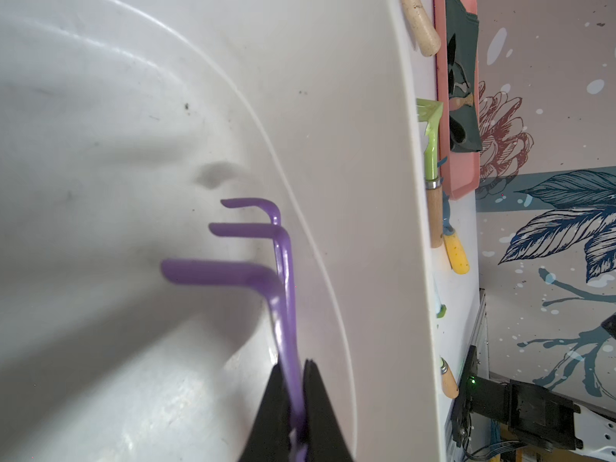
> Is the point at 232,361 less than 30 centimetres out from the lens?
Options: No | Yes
Yes
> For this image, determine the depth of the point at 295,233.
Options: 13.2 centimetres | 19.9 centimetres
13.2 centimetres
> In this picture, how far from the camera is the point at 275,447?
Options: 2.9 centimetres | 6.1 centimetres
6.1 centimetres
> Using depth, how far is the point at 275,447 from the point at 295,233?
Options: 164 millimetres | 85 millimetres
85 millimetres
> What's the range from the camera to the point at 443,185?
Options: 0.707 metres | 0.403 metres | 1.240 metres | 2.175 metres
0.403 metres
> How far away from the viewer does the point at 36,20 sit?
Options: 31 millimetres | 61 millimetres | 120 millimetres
61 millimetres
